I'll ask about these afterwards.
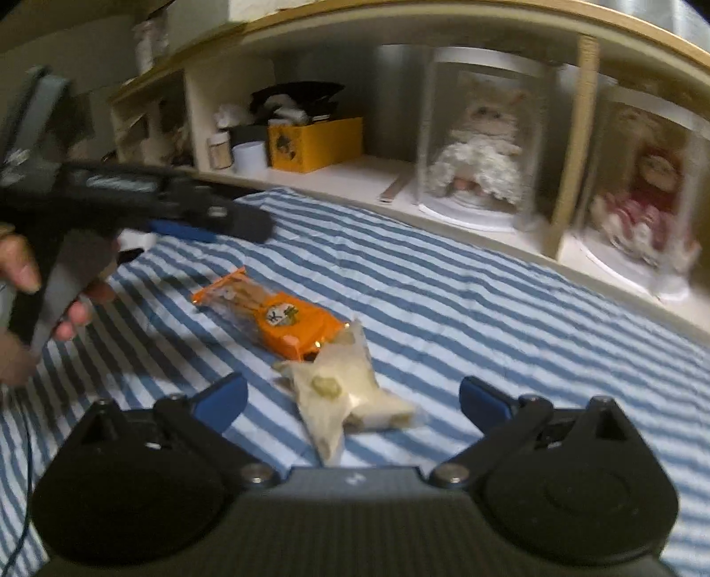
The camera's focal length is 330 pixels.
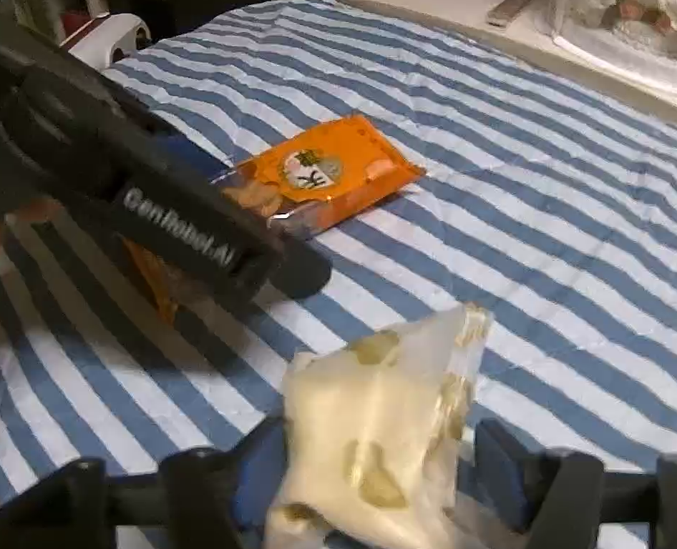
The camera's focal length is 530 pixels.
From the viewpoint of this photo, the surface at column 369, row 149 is 24.5 centimetres away.
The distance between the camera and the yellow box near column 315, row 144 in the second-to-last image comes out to 57.1 centimetres.
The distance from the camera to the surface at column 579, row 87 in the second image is 31.3 centimetres.
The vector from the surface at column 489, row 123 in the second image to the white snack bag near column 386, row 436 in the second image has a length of 22.3 centimetres.
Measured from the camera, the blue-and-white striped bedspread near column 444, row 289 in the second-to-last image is 30.8 centimetres away.
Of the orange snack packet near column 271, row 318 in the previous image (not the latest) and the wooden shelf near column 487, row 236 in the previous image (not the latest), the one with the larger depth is the wooden shelf.
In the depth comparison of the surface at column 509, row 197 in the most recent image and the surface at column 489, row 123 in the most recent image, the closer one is the surface at column 509, row 197 in the most recent image.
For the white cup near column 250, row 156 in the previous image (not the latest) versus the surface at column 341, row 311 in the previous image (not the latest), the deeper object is the white cup near column 250, row 156 in the previous image (not the latest).
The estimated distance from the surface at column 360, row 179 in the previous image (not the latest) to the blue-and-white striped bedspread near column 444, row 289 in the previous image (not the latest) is 31.2 centimetres.
